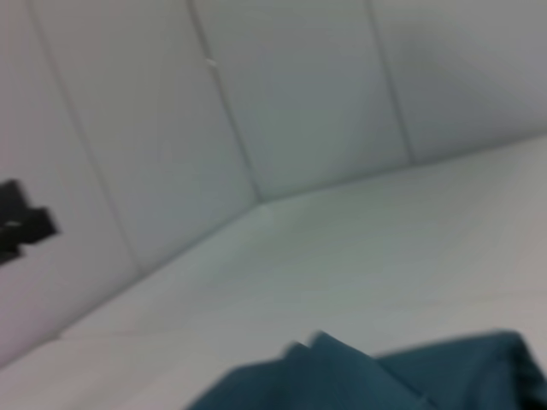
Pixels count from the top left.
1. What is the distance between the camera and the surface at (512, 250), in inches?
Its depth is about 19 in.
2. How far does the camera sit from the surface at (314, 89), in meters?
Maybe 1.08 m.
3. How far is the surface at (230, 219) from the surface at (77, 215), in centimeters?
Straight line: 37 cm.
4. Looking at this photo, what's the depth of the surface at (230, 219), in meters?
Around 1.17 m.
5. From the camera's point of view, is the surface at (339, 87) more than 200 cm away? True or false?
false
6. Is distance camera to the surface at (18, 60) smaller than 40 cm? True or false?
false
